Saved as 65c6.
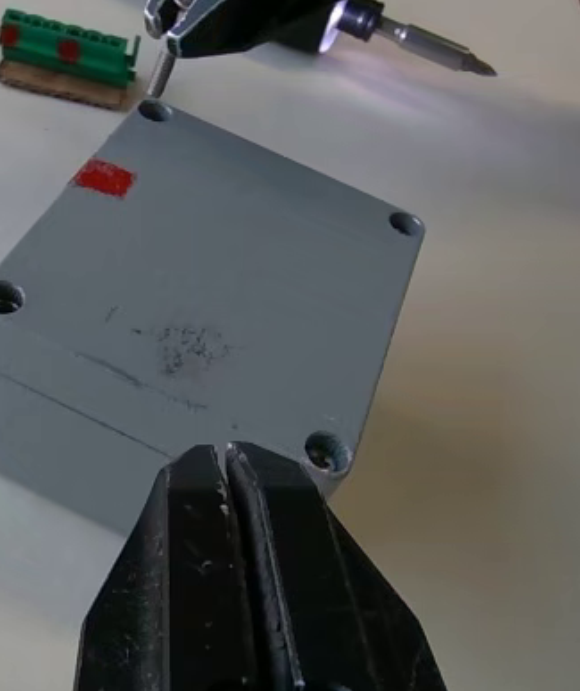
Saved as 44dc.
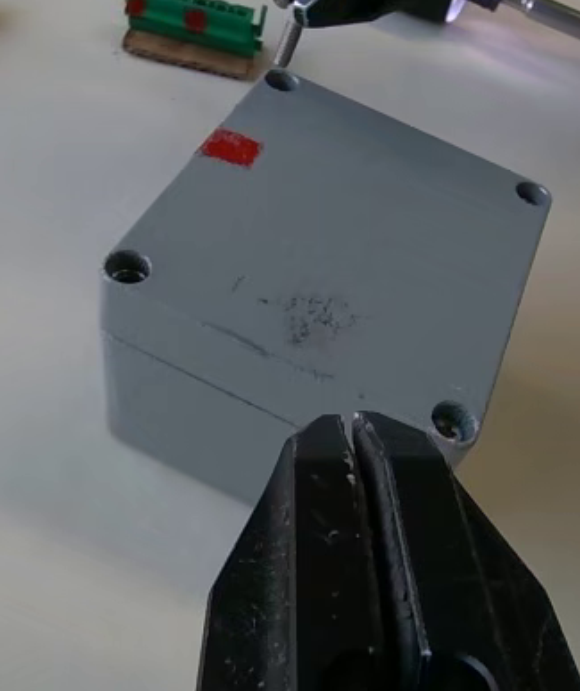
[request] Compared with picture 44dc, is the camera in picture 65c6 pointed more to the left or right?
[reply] Right
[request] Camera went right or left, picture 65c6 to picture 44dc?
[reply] Left
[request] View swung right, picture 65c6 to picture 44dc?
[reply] No
